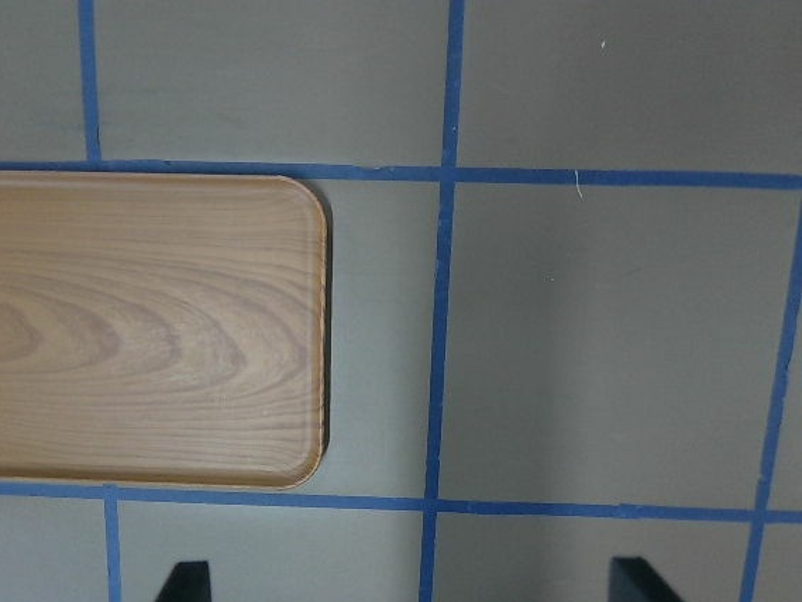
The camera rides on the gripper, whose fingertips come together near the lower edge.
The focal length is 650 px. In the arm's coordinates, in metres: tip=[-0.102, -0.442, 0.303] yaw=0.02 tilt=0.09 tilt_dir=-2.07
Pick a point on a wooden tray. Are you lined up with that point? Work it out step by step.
Wooden tray: pixel (113, 326)
Where the gripper would land: (391, 342)
Offset right in the image ≈ -0.199 m
Offset up in the image ≈ 0.012 m
Image right, in the arm's axes = (cos(yaw), sin(yaw)) = (cos(0.02), sin(0.02)) = (1.000, 0.020)
Image up, in the arm's axes = (-sin(yaw), cos(yaw)) = (-0.020, 1.000)
Move = offset right × image right + offset up × image up = -0.199 × (1.000, 0.020) + 0.012 × (-0.020, 1.000) = (-0.199, 0.008) m
New position = tip + move = (-0.102, -0.442) + (-0.199, 0.008) = (-0.301, -0.434) m
Distance to move = √((-0.199)² + 0.008²) = 0.199 m
Lined up (within 0.02 m)? 0.199 ≥ 0.02, so no
